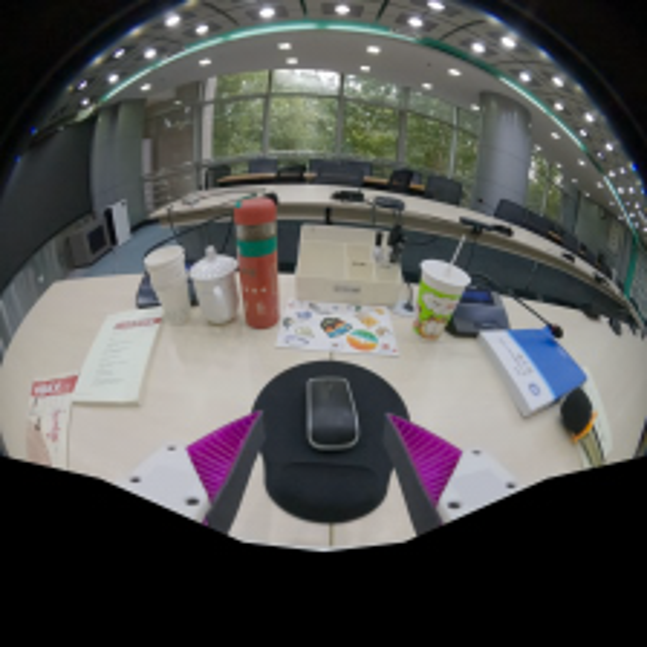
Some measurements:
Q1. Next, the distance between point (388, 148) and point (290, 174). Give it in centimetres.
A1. about 287.6 cm

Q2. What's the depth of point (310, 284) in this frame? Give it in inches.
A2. about 20.0 in

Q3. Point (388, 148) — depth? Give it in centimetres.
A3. about 399.5 cm

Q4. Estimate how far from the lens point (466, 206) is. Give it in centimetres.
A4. about 393.7 cm

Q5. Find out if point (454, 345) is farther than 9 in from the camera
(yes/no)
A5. yes

